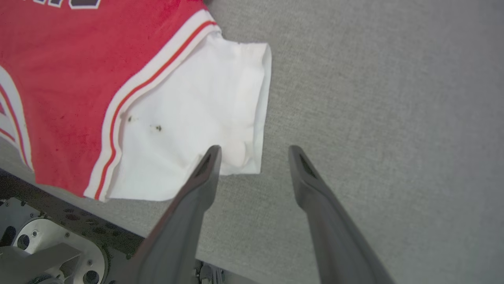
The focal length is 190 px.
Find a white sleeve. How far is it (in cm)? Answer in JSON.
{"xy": [202, 111], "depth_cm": 14.4}
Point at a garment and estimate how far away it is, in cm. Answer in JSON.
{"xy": [91, 51], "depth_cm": 14.3}
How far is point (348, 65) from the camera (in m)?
0.15
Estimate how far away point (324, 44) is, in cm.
15.3
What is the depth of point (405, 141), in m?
0.15
